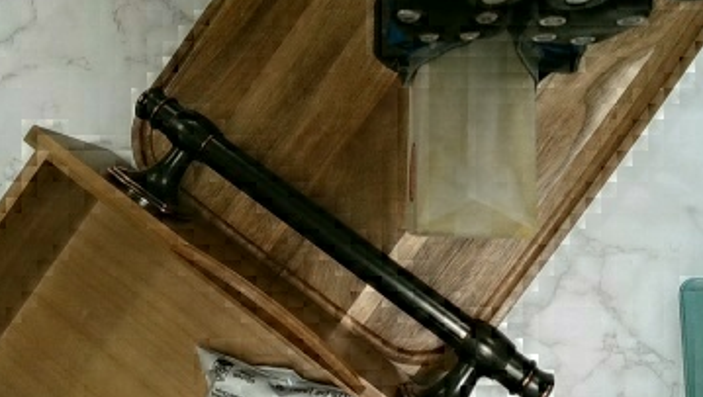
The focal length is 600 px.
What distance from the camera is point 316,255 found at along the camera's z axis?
448 millimetres

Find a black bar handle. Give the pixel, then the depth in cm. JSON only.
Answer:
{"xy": [339, 247], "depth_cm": 38.1}

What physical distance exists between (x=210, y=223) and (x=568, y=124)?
27.1 cm

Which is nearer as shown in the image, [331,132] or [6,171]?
[331,132]

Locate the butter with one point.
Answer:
(470,147)

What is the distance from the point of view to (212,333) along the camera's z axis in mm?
447

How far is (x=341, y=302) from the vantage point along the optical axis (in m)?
0.443

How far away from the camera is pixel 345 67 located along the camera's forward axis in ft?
1.491

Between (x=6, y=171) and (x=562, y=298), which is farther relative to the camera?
(x=6, y=171)

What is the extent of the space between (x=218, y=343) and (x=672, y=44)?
0.390 m

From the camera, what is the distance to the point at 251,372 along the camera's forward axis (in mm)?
409

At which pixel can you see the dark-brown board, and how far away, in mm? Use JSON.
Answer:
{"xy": [300, 88], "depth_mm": 457}

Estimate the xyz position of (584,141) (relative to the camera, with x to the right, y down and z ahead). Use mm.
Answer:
(166, -40, 430)

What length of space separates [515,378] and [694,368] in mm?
142

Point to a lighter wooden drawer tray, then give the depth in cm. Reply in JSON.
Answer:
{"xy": [53, 335], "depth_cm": 46.2}

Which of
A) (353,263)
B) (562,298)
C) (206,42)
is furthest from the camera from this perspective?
(206,42)

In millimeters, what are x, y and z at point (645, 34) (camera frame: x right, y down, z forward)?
(208, -116, 428)

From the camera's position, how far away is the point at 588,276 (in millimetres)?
431

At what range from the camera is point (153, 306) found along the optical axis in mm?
454

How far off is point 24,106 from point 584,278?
45.5 cm

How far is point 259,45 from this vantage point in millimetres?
464
